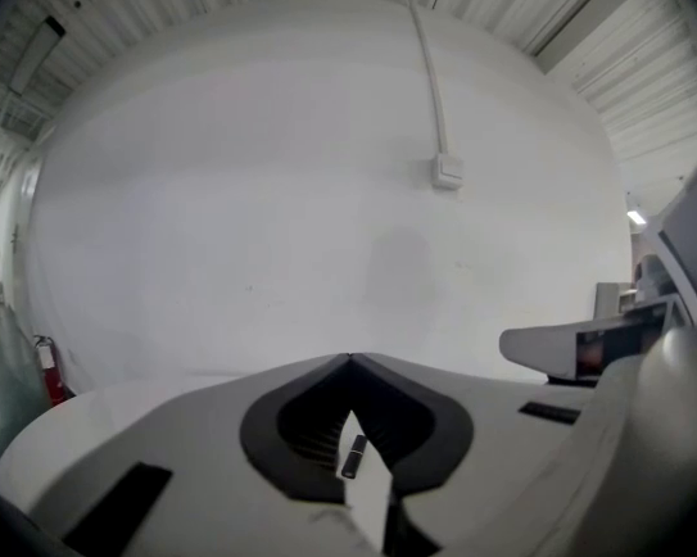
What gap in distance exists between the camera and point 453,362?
51.7 cm

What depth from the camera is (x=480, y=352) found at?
1.711 ft

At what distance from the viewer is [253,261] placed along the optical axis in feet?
1.495

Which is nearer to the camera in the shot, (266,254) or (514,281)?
(266,254)

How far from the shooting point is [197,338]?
436 millimetres

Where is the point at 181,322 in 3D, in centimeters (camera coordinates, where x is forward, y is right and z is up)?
(42.9, -45.9, -13.3)

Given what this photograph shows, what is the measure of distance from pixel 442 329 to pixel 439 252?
0.708 feet

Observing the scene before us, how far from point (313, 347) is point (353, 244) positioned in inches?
11.10

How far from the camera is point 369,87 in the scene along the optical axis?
45.6 centimetres

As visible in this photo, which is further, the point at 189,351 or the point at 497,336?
the point at 497,336

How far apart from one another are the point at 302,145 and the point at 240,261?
35.9 cm

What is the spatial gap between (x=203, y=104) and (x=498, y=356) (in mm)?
1294

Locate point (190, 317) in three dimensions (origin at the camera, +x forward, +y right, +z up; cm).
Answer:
(43.3, -42.7, -11.6)

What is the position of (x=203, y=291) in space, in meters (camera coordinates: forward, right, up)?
(0.439, -0.384, -0.043)

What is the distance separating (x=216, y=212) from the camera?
0.436m

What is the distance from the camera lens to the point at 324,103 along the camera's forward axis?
0.448 metres

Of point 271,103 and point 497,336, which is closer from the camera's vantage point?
point 271,103

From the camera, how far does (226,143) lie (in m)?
0.426

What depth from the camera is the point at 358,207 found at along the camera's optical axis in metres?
0.479

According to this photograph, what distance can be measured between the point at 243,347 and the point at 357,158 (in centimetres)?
59.4

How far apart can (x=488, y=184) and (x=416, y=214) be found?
304 mm
